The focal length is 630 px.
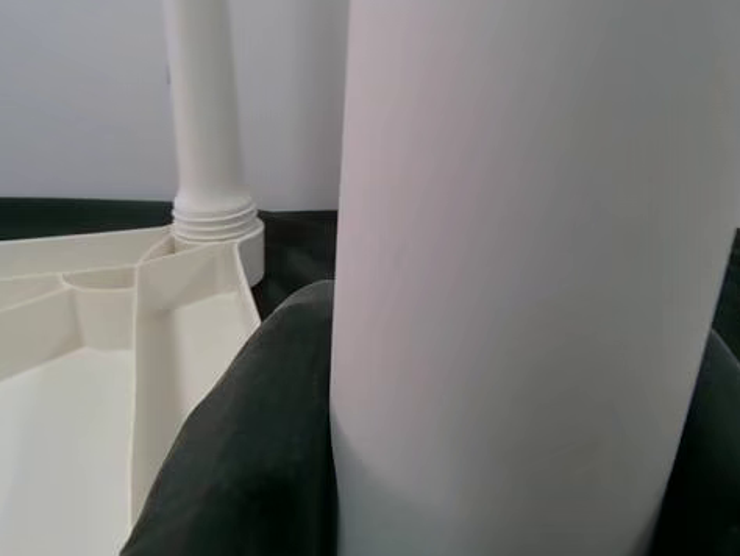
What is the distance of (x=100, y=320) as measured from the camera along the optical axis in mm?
349

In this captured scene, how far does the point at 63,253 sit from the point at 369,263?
0.371 m

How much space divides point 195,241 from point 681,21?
37.0 centimetres

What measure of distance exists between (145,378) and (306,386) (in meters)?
0.267

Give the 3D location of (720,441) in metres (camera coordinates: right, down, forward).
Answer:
(0.033, 0.015, 0.057)

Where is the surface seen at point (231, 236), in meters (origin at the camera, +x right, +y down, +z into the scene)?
(-0.085, -0.026, 0.398)

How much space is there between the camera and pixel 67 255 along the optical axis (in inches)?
15.02

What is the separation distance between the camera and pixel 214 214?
15.33 inches

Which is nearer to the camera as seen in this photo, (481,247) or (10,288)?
(481,247)

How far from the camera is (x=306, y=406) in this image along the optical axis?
0.206ft

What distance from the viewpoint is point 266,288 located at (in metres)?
0.423

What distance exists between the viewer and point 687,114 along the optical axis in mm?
49

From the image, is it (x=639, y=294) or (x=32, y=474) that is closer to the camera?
(x=639, y=294)

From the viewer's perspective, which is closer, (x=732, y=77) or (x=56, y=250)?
(x=732, y=77)

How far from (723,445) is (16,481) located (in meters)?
0.294

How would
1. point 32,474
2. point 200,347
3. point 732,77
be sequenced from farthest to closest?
point 200,347 → point 32,474 → point 732,77

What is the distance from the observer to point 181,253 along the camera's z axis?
0.380 metres

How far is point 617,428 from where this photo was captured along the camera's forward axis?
0.053 m

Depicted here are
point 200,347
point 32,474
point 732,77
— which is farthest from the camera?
point 200,347

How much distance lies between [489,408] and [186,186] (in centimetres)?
36.0

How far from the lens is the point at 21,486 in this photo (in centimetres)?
27.5

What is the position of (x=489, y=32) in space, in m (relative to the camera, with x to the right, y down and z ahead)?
(0.010, -0.020, 0.049)
